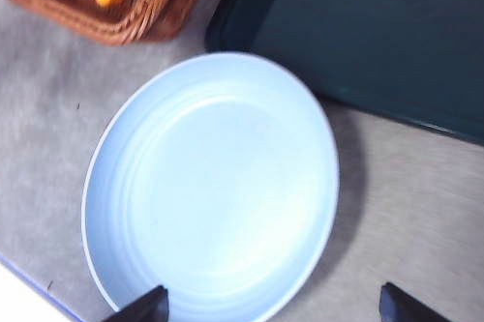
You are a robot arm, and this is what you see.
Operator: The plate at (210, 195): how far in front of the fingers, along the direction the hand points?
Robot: 7.5 in from the fingertips.
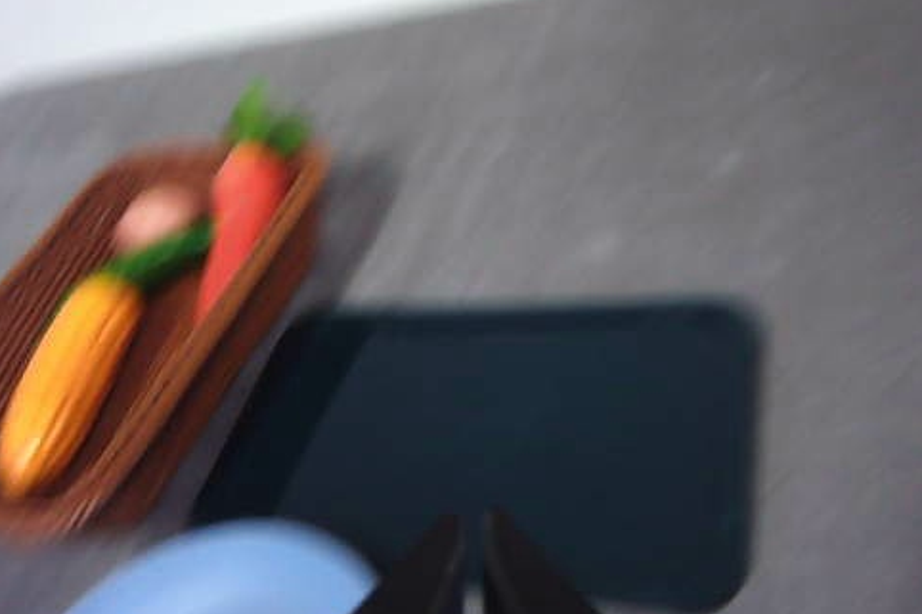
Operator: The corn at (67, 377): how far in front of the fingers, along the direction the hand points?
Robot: 13.2 in from the fingertips.
